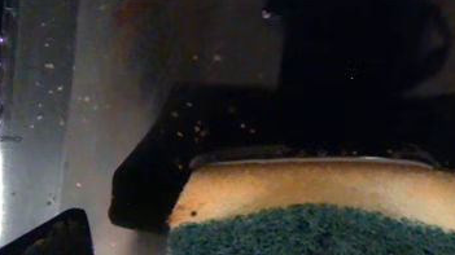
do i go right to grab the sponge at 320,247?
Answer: yes
